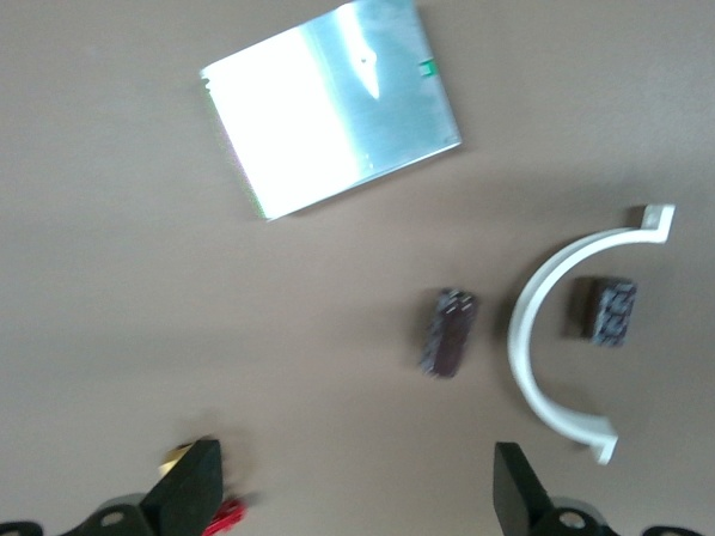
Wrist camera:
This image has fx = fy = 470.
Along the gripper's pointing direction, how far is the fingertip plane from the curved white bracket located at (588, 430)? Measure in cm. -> roughly 18.8 centimetres
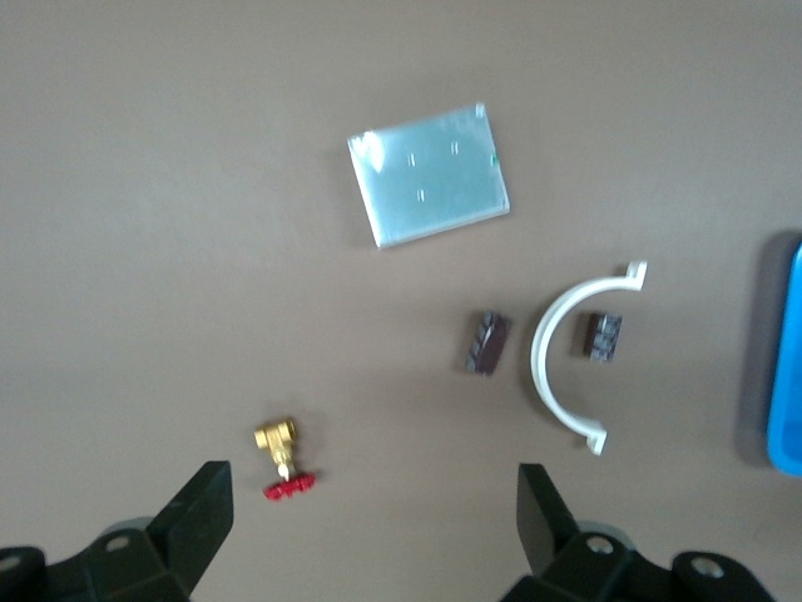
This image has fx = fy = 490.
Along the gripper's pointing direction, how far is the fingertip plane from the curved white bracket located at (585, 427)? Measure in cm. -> roughly 32.7 centimetres
